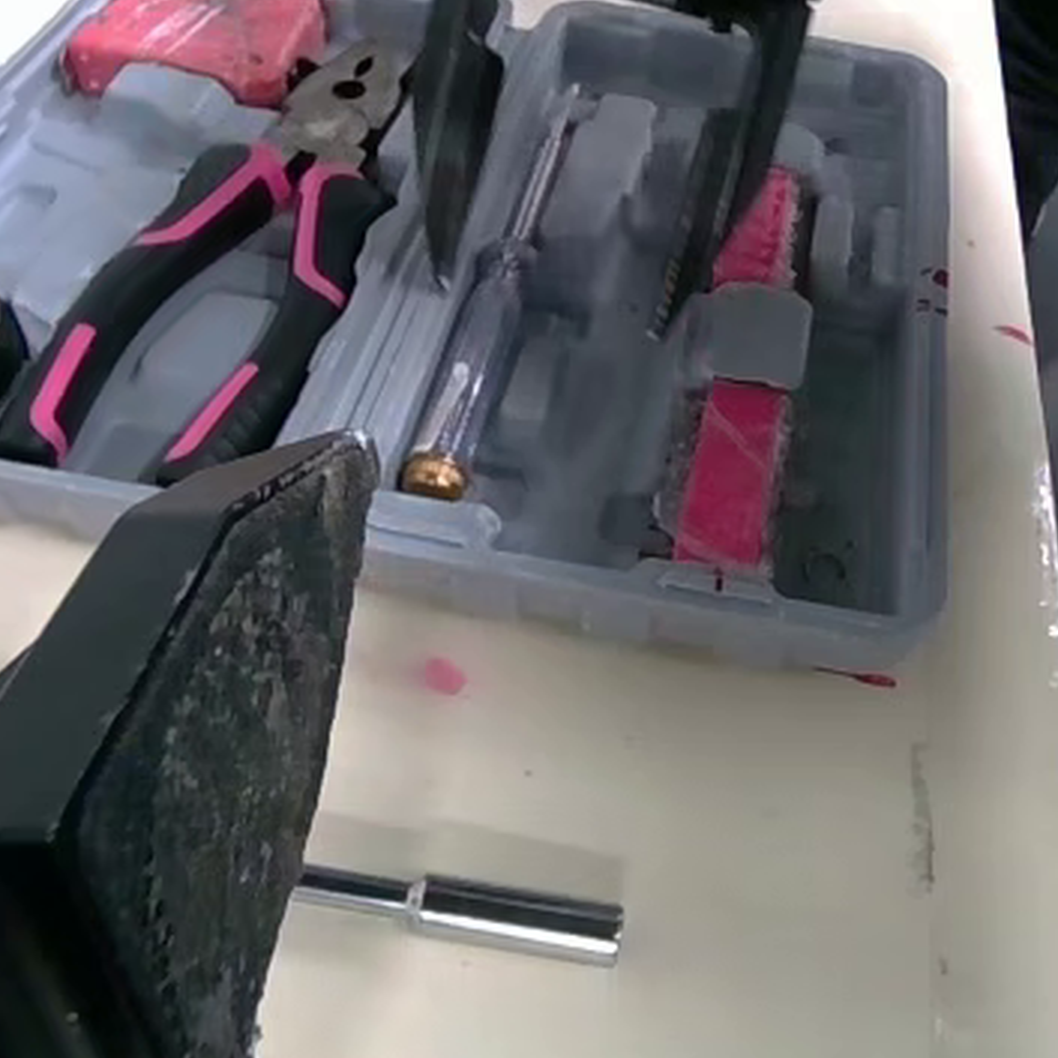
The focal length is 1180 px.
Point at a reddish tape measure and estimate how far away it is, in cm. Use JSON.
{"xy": [190, 28], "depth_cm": 31.6}
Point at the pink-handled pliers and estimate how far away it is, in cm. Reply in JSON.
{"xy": [310, 295], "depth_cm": 25.2}
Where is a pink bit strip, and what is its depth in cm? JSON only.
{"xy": [738, 391], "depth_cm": 24.5}
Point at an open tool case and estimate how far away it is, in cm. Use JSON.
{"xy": [579, 582], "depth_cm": 20.9}
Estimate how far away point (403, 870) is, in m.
0.19
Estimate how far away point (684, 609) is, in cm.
21.0
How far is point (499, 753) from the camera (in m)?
0.20
